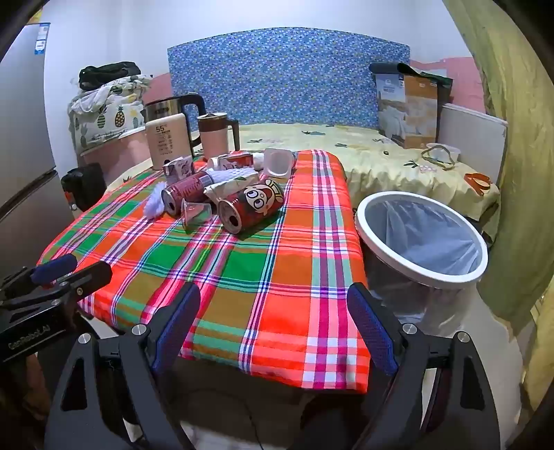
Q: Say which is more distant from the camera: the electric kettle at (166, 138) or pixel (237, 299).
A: The electric kettle at (166, 138).
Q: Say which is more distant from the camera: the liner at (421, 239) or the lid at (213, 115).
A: The lid.
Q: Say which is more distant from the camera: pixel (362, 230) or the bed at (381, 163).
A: The bed at (381, 163).
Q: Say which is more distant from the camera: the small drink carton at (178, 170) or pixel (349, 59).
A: Pixel (349, 59).
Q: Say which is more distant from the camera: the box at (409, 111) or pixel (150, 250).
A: The box at (409, 111).
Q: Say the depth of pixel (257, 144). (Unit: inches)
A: 40.5 inches.
